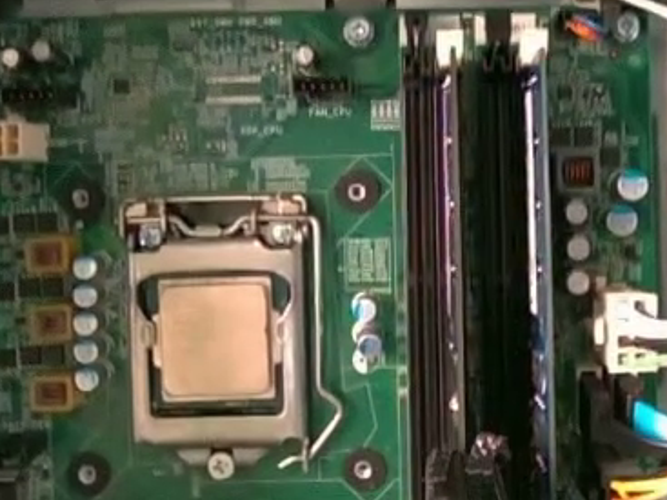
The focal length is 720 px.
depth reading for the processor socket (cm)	19.0
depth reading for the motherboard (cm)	19.6
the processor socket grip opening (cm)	3.0
